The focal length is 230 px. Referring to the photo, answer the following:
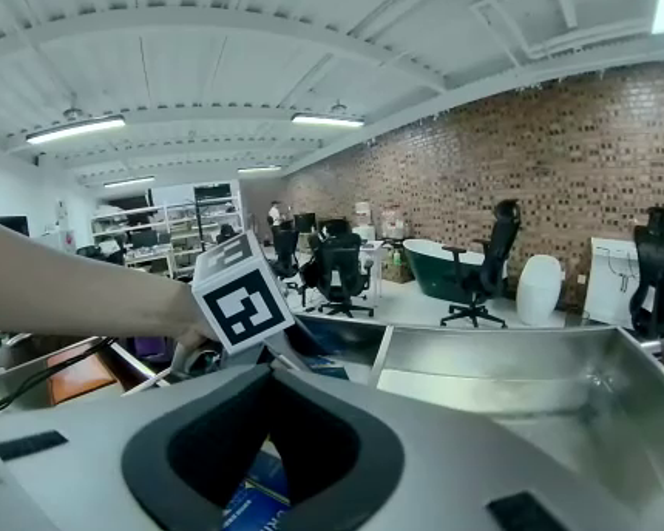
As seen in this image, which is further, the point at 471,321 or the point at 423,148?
the point at 423,148

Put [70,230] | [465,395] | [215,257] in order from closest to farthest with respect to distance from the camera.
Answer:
[215,257], [465,395], [70,230]

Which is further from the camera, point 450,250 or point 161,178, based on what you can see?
point 161,178

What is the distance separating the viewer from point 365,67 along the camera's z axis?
2249mm

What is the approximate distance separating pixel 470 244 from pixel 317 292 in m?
2.19

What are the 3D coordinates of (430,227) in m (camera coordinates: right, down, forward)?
(1.500, -0.557, 3.531)

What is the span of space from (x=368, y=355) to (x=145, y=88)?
10.385ft

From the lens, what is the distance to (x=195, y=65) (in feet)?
5.19

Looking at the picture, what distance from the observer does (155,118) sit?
2.10 meters

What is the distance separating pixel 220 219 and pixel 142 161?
6.604ft

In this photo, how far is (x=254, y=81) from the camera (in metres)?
2.17

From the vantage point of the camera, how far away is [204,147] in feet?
11.66

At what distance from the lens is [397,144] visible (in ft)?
11.57

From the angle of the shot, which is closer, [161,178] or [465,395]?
[465,395]

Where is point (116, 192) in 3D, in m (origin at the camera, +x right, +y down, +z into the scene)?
(-4.244, -1.487, 3.287)

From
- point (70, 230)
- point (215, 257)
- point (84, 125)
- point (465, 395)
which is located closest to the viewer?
point (215, 257)

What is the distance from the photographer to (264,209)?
4757 mm

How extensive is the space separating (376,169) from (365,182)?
1.178 ft

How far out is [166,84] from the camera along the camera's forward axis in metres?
1.69

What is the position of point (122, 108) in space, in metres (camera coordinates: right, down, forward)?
(-2.467, -1.974, 1.774)

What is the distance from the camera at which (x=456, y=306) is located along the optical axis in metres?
2.59

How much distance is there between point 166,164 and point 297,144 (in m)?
2.68

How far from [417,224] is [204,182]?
403.5 cm
